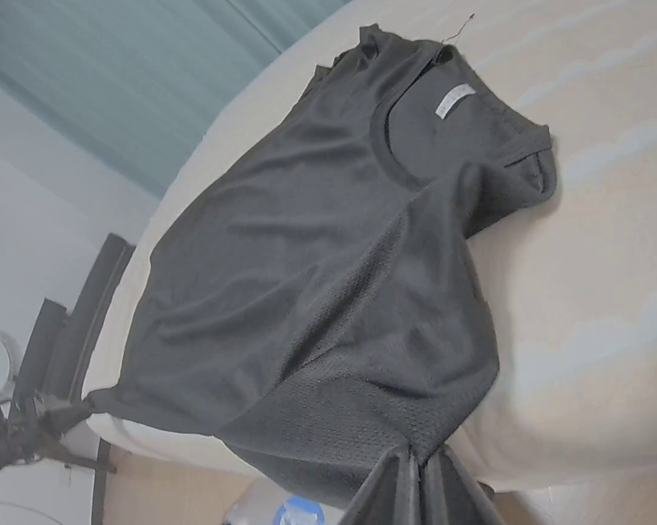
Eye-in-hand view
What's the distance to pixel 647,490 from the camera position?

0.212 m

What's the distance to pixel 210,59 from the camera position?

1.640 m

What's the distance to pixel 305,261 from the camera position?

0.215 m

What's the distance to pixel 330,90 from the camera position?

0.372 m

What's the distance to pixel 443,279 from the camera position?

0.117 m

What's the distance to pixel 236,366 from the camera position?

0.217 m

